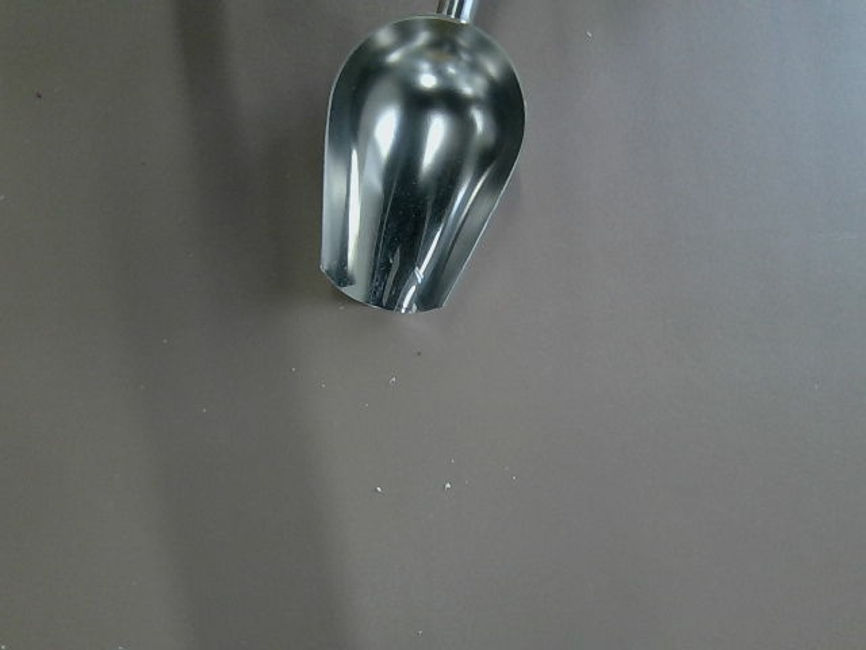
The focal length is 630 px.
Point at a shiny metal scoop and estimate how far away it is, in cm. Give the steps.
Location: (425, 115)
Opposite edges: (326, 144), (513, 164)
Apparent size = √((513 − 326)² + (164 − 144)²) = 188 px
Actual size ≈ 9.4 cm
Distance = focal length × actual size ÷ apparent size = 630 × 9.4 ÷ 188 = 31.5 cm
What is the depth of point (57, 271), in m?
0.339
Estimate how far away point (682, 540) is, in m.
0.364
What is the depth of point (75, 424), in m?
0.345
